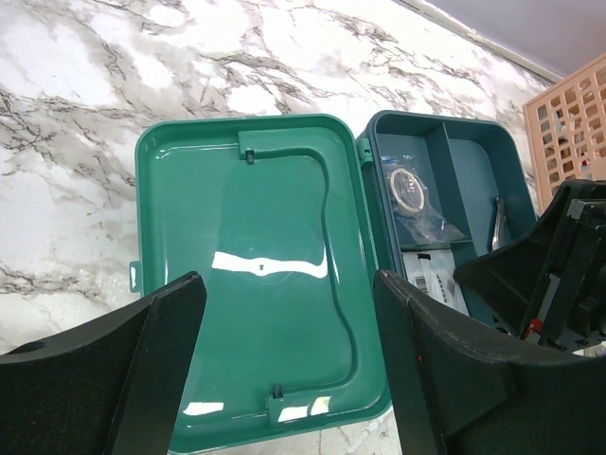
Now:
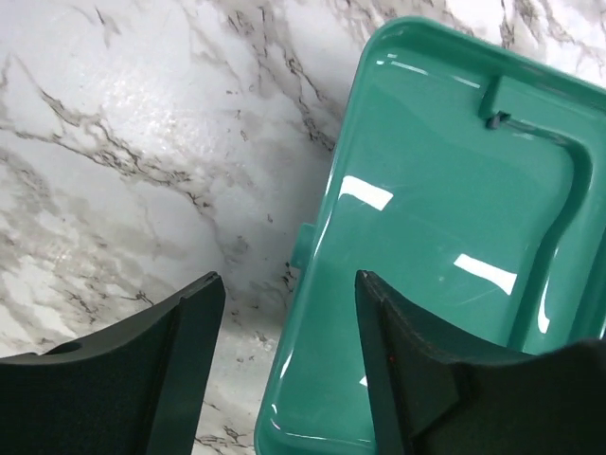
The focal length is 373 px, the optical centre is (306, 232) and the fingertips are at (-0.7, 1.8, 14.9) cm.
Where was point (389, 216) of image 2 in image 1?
[206, 243]
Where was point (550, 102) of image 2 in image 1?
[278, 133]
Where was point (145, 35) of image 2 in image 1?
[17, 201]
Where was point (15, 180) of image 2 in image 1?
out of view
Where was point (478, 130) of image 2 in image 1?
[245, 167]
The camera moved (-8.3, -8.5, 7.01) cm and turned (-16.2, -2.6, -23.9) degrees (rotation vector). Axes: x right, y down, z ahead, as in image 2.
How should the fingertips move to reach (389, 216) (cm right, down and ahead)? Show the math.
In image 1: (206, 243)
Lens distortion: small
With the camera's turn undone = (206, 243) rotated by (16.2, 2.6, 23.9) degrees = (246, 99)
Parallax in x = 246 - 389 = -143 px
Pixels from centre = 246 - 306 = -60 px
Depth = (focal length · move right - pixels from centre · move ahead) / parallax = (373 · (-8.3) - (-60) · 7.01) / (-143) = (-3095.9 - (-420.6)) / (-143) = -2675.3 / (-143) = 18.7 cm
Right of the camera = (x - centre x) · depth / focal length = (389 - 306) · 18.7 / 373 = 4.2 cm
Down from the camera = (y - centre y) · depth / focal length = (216 - 232) · 18.7 / 373 = -0.8 cm
Offset = (right, down, depth) - fingertips = (4.2, -0.8, 18.7) - (-0.7, 1.8, 14.9) = (4.9, -2.6, 3.8) cm
Between the fingers? no
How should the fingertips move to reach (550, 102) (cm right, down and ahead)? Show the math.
In image 1: (278, 133)
Lens distortion: small
With the camera's turn undone = (278, 133) rotated by (16.2, 2.6, 23.9) degrees = (364, 11)
Parallax in x = 364 - 550 = -186 px
Pixels from centre = 364 - 306 = 58 px
Depth = (focal length · move right - pixels from centre · move ahead) / parallax = (373 · (-8.3) - 58 · 7.01) / (-186) = (-3095.9 - 406.58) / (-186) = -3502.48 / (-186) = 18.8 cm
Right of the camera ≈ 12.5 cm
Down from the camera ≈ -6.7 cm
Offset = (right, down, depth) - fingertips = (12.5, -6.7, 18.8) - (-0.7, 1.8, 14.9) = (13.2, -8.5, 3.9) cm
Between the fingers? no
